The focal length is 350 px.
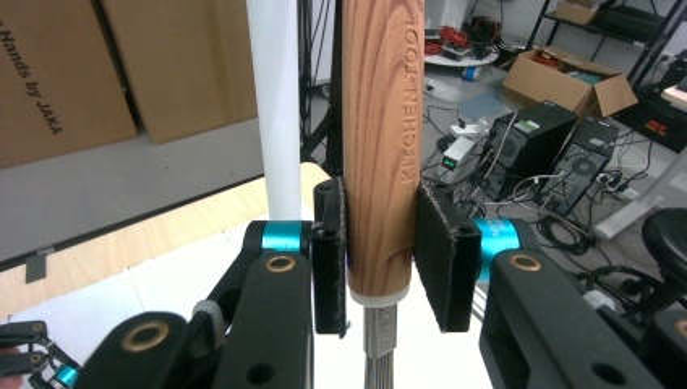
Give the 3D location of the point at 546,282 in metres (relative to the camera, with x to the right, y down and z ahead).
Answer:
(0.036, 0.016, 0.061)

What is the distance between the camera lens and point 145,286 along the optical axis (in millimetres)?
438

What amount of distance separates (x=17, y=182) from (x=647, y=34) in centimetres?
340.9

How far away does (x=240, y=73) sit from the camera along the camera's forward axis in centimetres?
177.4

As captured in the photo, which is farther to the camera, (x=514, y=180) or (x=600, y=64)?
(x=600, y=64)

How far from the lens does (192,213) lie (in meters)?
0.558

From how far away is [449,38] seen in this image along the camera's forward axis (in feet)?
8.454

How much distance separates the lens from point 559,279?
6.2 cm

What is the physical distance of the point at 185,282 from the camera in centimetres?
44.7

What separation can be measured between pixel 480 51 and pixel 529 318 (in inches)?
120.80

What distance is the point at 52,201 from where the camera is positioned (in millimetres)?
1391

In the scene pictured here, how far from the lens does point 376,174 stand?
0.310ft

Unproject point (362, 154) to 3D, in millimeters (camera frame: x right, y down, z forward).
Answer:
(5, -11, 95)

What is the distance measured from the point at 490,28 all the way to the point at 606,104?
3.938 feet

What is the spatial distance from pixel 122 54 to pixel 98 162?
50.4cm

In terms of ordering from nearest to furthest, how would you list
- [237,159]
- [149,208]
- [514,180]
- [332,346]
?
[332,346]
[149,208]
[514,180]
[237,159]

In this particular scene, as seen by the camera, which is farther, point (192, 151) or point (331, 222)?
point (192, 151)

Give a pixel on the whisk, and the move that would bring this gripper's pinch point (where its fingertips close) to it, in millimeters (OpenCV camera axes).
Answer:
(379, 146), offset (1, -19, -20)
